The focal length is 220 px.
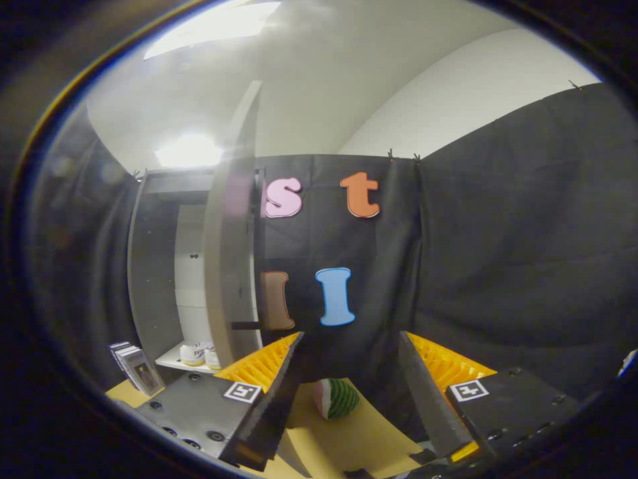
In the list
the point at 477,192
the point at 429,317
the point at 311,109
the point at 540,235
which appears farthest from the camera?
the point at 311,109

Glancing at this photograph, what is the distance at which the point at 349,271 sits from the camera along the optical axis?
98.4 centimetres

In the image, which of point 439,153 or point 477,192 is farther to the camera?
point 439,153

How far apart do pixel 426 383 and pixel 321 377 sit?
106.4cm

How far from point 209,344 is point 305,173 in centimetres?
97.9

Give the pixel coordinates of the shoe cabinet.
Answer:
(154, 266)

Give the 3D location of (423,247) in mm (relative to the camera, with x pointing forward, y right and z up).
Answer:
(950, 493, -43)

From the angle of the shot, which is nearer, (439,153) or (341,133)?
(439,153)

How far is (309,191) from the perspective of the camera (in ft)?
3.516

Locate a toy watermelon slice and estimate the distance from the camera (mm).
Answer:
(337, 398), 517 mm

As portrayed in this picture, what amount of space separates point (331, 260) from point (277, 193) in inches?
17.94

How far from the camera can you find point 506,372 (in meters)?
0.051

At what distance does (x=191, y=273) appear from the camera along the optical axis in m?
0.716

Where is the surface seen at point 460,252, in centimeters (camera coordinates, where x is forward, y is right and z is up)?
(73.4, 55.5, -5.6)

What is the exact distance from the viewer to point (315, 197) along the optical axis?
1064 millimetres

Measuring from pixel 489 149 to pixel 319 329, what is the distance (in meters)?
1.178

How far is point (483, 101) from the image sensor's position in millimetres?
617

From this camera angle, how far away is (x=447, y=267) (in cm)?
78.6

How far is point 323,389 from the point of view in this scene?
55.8cm
